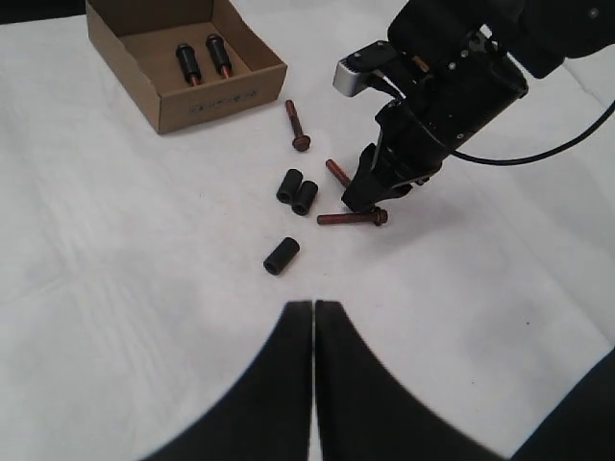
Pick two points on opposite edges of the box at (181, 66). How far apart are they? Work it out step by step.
Physical span ≈ 18.3 cm
Edges: (110, 66), (285, 66)
Span in the image = 285 − 110 = 175 px
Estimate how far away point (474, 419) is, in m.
0.413
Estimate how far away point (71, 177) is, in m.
0.426
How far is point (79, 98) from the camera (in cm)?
47.6
